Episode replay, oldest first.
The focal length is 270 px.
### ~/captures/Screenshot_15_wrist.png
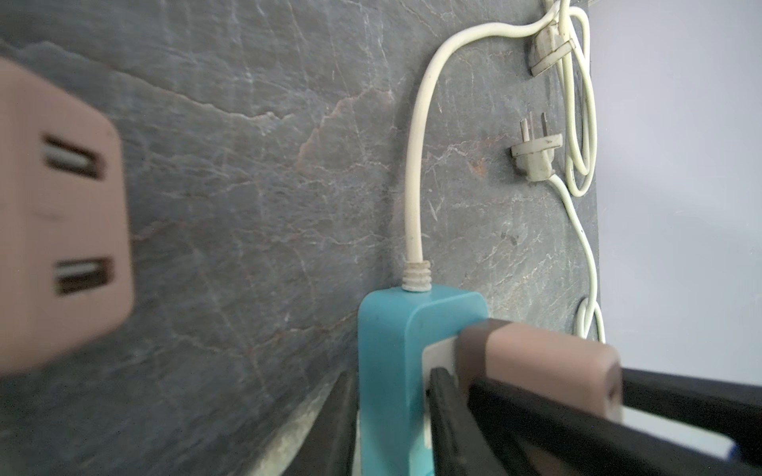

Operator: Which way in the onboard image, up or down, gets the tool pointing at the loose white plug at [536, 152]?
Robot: up
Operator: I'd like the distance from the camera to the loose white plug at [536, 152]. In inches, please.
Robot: 7.3
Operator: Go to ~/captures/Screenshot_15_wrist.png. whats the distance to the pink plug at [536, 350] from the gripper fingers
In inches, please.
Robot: 2.0
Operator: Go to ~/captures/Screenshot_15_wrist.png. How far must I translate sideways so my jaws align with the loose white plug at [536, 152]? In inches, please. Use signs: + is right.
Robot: 4.2
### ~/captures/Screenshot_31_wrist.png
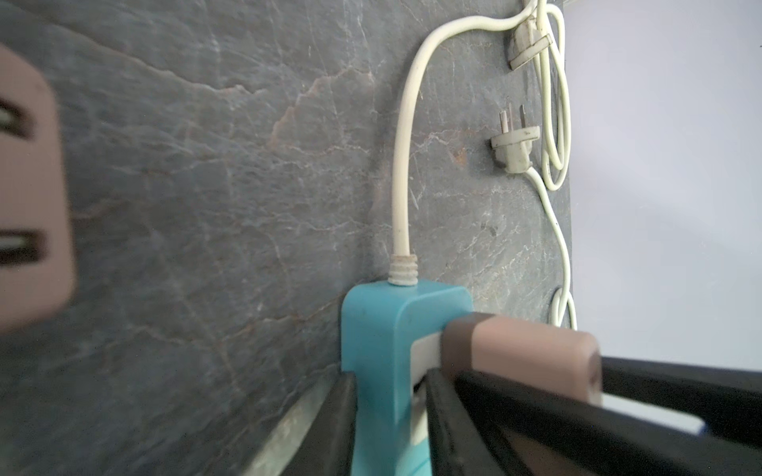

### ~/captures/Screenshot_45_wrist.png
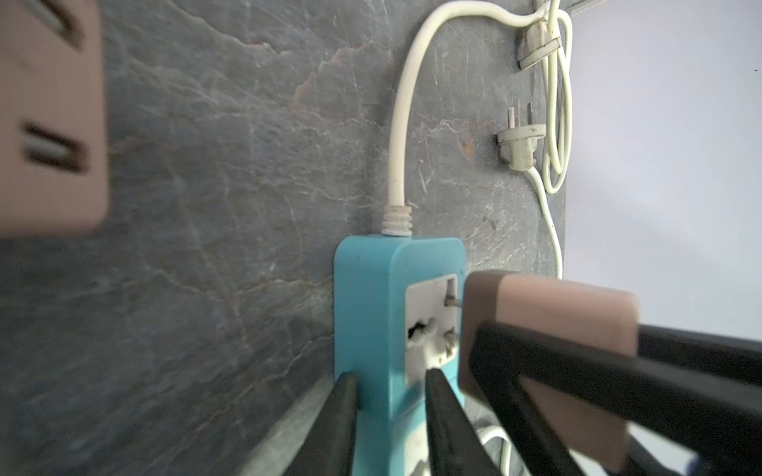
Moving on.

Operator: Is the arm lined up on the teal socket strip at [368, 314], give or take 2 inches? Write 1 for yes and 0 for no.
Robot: 1
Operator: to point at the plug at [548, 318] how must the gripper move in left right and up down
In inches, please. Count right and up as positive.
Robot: (1.8, 1.4)
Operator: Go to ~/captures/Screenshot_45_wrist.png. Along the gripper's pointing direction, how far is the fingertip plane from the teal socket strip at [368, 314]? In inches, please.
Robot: 0.4
